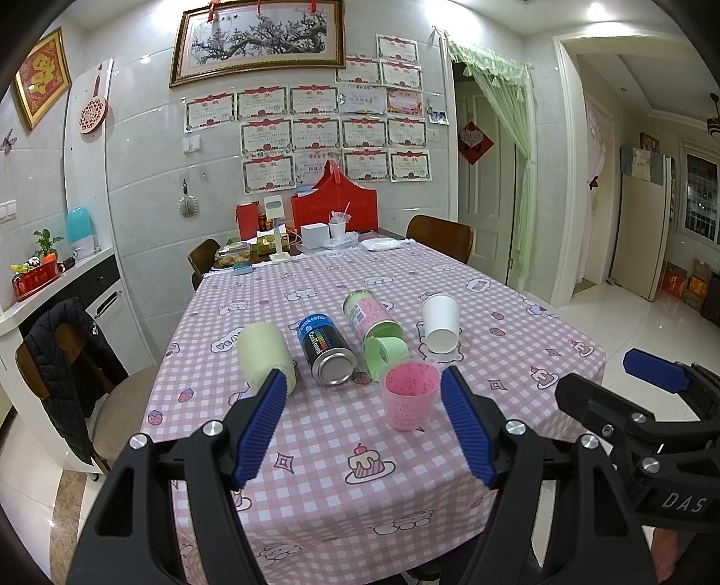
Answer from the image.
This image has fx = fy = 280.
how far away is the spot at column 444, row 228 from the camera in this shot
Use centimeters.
111.4 cm.
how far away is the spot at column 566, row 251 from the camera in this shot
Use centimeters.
179.0 cm.
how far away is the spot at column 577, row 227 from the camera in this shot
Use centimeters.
173.2 cm.
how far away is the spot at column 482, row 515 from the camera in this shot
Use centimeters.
28.3 cm.
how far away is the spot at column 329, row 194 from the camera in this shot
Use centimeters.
122.4 cm.
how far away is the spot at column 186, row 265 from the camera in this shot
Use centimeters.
127.8 cm.
